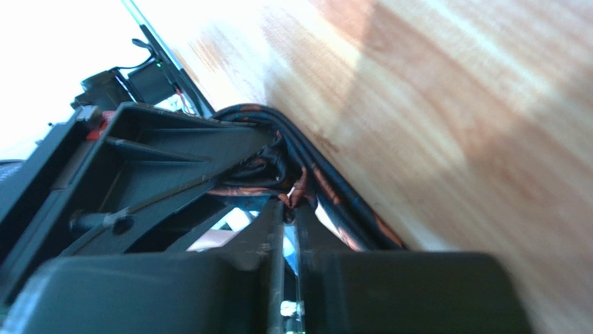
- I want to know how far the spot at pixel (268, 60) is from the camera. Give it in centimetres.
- About 12 centimetres.
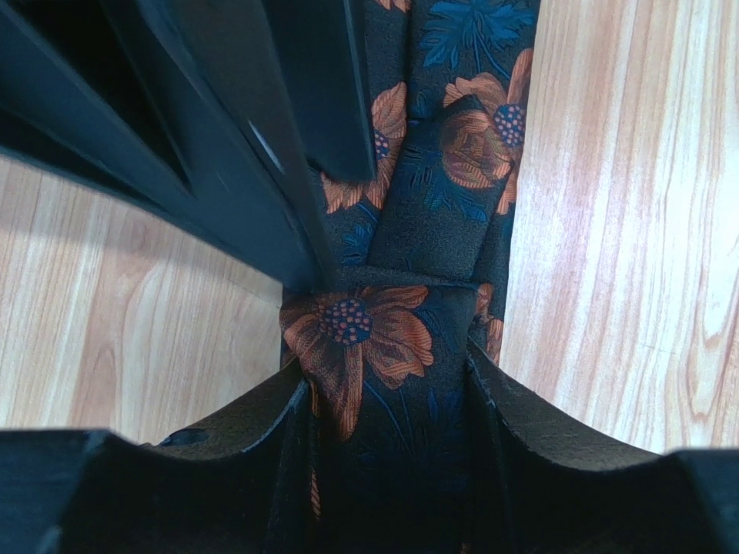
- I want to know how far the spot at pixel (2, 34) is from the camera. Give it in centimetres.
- About 7 centimetres.
